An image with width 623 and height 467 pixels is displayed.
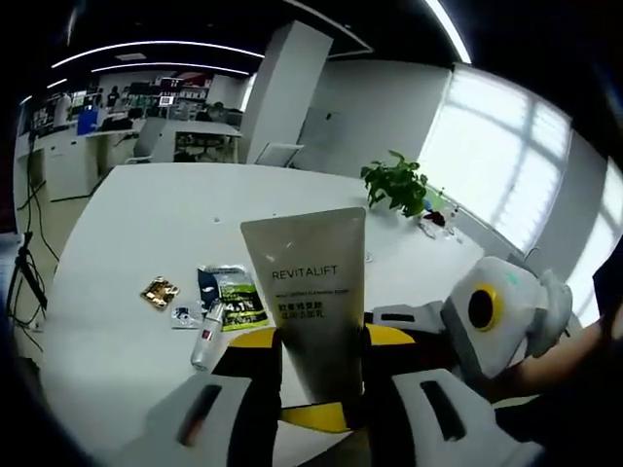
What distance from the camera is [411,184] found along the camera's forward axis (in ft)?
3.060

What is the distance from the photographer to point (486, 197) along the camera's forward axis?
65.81 inches

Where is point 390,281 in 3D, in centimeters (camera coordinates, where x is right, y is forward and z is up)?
(22.0, 56.8, -14.4)

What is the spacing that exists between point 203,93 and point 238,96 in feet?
4.005

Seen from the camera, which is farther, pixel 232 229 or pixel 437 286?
pixel 437 286

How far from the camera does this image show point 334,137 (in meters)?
3.182

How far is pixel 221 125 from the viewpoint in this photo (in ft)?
8.277

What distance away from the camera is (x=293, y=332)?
3.82 inches

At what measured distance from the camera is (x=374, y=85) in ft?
8.151

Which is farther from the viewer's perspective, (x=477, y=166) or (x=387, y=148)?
(x=387, y=148)

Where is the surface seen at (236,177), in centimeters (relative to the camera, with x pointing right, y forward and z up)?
(-36.7, 87.0, 25.3)

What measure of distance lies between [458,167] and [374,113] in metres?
1.463

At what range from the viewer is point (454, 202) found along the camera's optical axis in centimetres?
196.6

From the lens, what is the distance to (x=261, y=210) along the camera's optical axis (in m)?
0.682

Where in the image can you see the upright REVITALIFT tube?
[310, 305]

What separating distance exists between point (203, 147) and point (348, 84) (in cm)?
274.2

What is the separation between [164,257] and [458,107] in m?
2.937

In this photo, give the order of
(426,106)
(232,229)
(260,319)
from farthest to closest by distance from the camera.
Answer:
1. (426,106)
2. (232,229)
3. (260,319)
